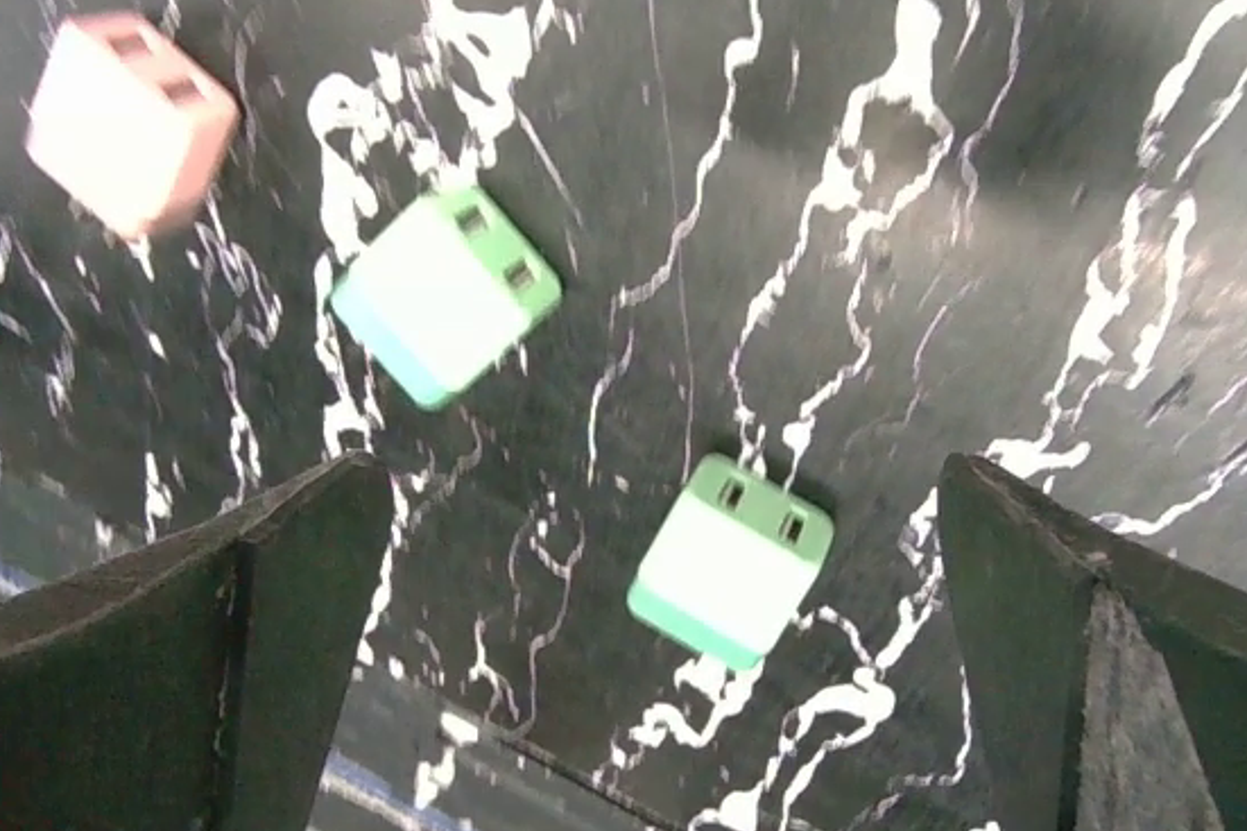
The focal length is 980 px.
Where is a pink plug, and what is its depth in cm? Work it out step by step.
Pixel: (132, 116)
Opposite edges: (67, 189), (184, 54)
Size in pixels = √((184 - 67)² + (189 - 54)²) = 179 px
Real size ≈ 5.0 cm
Distance = focal length × real size / size in pixels = 980 × 5.0 / 179 = 27.4 cm
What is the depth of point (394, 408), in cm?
30.3
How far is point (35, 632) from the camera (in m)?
0.078
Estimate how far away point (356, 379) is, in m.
0.302
